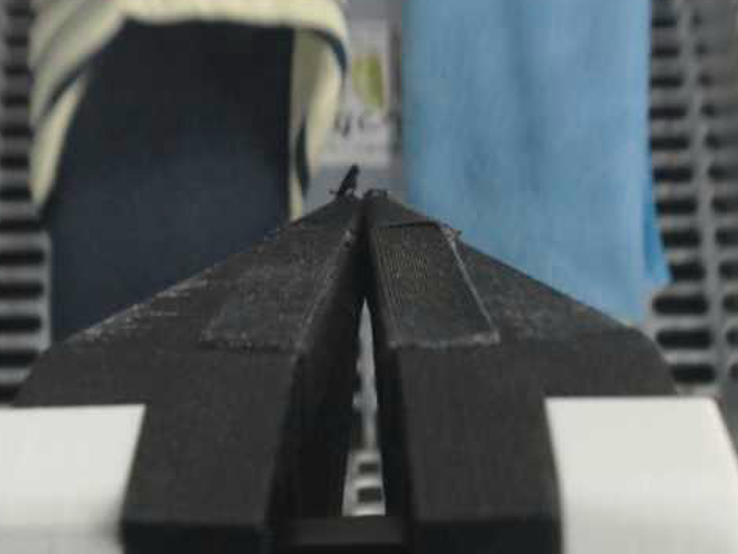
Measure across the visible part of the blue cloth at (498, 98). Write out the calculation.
Real span ≈ 8.2 cm
Edges: (406, 103), (646, 92)
Apparent span = sqrt((646 - 406)^2 + (103 - 92)^2) = 240 px
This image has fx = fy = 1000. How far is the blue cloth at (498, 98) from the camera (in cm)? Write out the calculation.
Depth = focal length * real span / apparent span = 1000 * 8.2 / 240 = 34.2 cm
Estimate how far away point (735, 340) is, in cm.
45.2
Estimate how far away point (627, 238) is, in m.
0.317
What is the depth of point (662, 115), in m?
0.470
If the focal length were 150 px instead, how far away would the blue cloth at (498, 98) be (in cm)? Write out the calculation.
Depth = focal length * real span / apparent span = 150 * 8.2 / 240 = 5.1 cm
